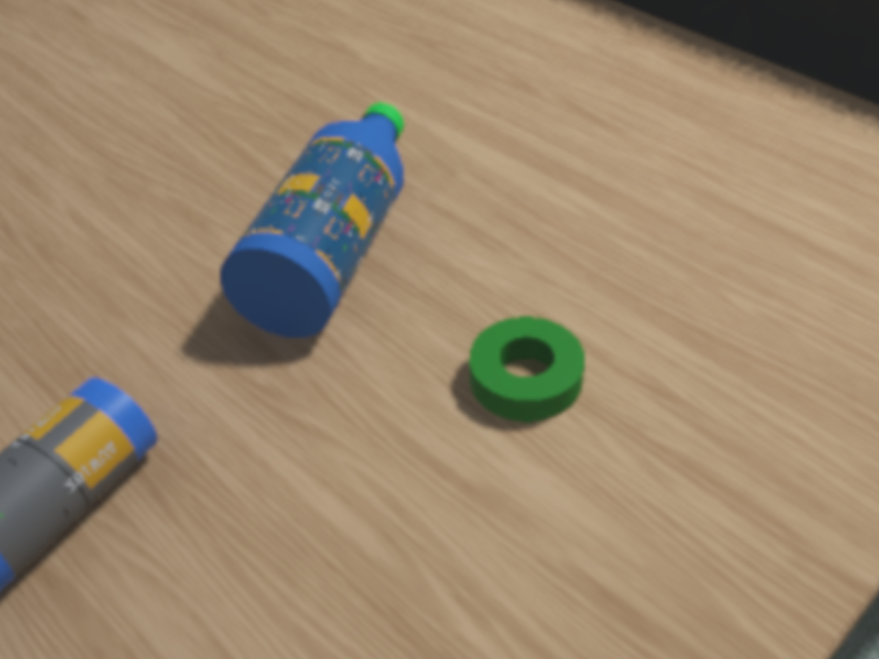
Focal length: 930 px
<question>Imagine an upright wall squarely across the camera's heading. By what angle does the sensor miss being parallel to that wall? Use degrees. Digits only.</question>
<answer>44</answer>
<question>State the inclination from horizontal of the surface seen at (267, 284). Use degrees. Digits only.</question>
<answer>90</answer>
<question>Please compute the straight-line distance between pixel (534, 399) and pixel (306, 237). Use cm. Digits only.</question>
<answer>16.2</answer>
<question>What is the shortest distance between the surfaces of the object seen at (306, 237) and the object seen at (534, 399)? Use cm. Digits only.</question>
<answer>8.5</answer>
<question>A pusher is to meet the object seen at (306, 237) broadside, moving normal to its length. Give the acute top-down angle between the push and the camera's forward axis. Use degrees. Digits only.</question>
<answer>73</answer>
